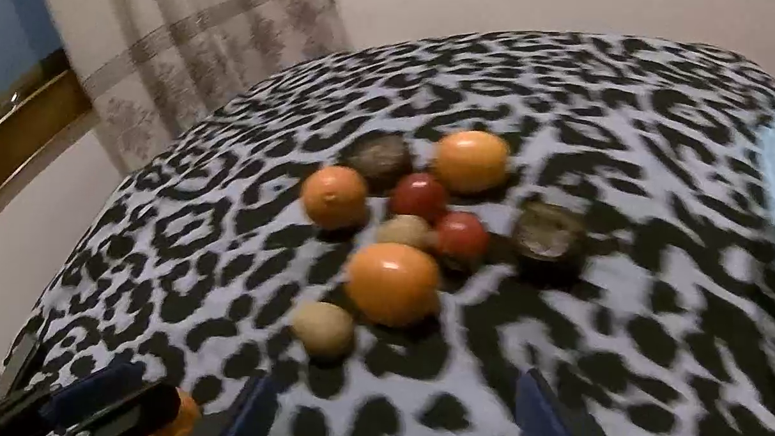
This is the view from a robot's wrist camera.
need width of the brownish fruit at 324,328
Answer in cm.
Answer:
3.0 cm
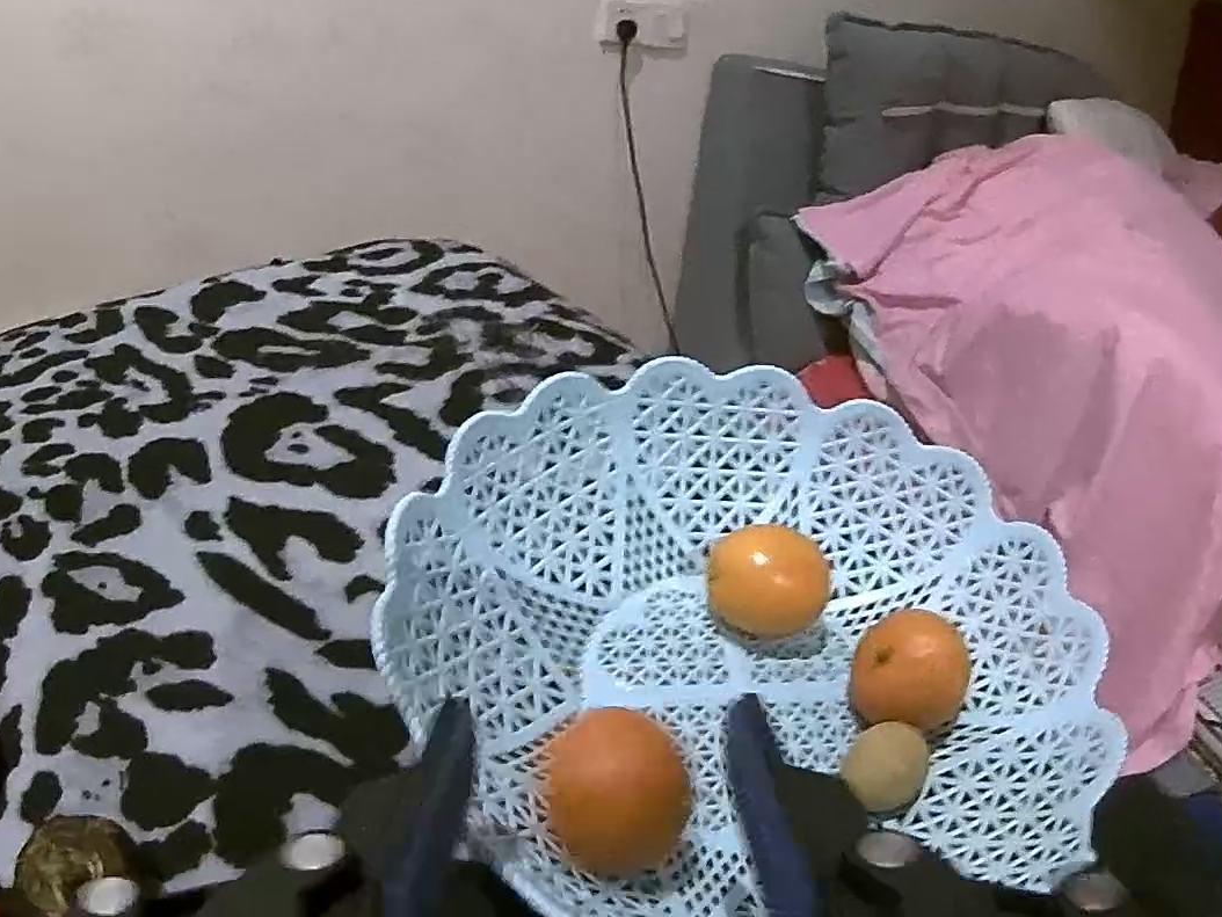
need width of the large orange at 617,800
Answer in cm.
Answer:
3.3 cm
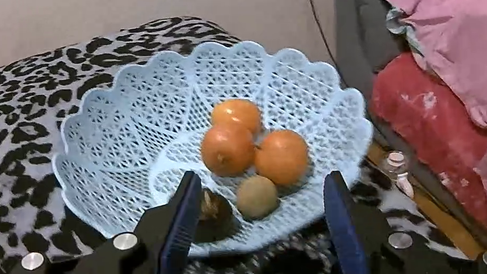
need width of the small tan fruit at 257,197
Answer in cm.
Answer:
2.8 cm
